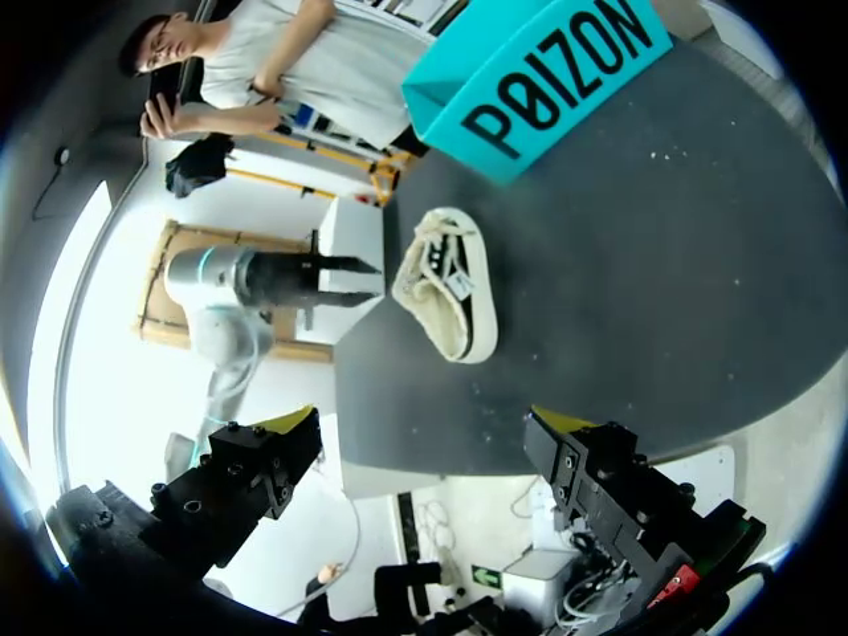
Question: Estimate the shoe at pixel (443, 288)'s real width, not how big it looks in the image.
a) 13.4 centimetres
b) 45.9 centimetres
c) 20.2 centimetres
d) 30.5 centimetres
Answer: a

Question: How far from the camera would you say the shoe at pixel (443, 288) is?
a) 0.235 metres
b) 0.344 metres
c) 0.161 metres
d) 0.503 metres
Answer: b

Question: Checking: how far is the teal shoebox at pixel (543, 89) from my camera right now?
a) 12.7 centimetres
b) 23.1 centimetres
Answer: b

